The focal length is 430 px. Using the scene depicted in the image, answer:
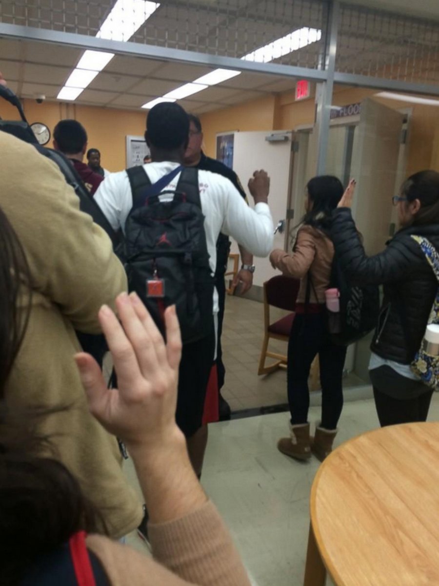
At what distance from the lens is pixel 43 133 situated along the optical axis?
25.9ft

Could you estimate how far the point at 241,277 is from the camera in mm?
2121

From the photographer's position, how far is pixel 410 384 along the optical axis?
1673 millimetres

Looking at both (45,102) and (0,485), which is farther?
(45,102)

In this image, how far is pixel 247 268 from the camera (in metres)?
2.21

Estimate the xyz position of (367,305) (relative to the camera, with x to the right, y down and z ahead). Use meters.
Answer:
(0.70, 0.06, 2.04)

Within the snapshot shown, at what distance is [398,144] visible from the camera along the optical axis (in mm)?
3137

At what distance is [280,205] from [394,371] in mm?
3558

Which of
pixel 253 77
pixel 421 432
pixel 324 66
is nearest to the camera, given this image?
pixel 421 432

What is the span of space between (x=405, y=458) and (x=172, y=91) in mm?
6825

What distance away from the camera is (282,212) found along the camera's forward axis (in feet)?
16.4

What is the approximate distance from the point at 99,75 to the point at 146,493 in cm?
646

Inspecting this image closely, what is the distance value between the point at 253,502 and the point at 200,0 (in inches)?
92.6

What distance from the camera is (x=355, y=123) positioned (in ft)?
9.36

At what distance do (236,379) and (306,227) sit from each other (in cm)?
152

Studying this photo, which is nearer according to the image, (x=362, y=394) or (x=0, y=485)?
(x=0, y=485)

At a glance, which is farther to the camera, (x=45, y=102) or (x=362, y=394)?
(x=45, y=102)

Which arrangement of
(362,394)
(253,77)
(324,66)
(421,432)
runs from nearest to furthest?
(421,432)
(324,66)
(362,394)
(253,77)

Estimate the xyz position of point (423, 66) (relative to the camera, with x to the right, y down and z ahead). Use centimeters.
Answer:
(129, -144, 276)

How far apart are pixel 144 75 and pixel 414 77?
4054 mm

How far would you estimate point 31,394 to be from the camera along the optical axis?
639 millimetres

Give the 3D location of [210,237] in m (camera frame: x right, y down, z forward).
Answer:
(-0.03, -0.20, 1.58)

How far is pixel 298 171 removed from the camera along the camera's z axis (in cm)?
484
